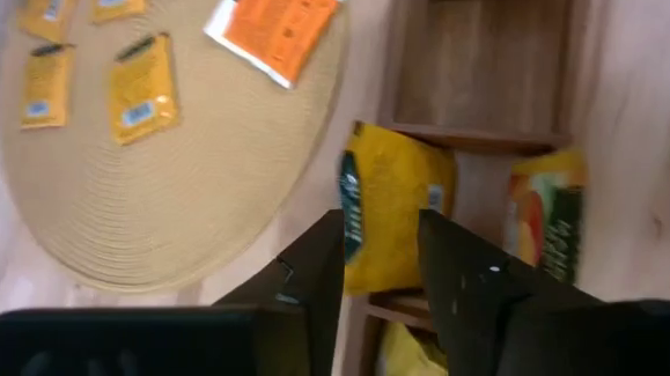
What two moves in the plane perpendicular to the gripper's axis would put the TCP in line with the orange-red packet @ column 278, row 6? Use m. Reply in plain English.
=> The in-plane displacement from the gripper axis to the orange-red packet @ column 278, row 6 amounts to 0.057 m left and 0.067 m up.
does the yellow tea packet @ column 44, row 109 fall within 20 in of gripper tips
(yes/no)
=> Yes
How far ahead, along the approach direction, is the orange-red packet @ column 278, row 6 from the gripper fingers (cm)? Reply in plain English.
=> Counting only the direction the gripper points, the orange-red packet @ column 278, row 6 is ahead of the jaw tips by 16.1 cm.
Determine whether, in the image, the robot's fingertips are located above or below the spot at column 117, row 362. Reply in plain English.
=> The robot's fingertips appear above the spot at column 117, row 362 in the image.
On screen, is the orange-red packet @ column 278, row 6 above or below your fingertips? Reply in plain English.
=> The orange-red packet @ column 278, row 6 appears above the fingertips in the 2D image.
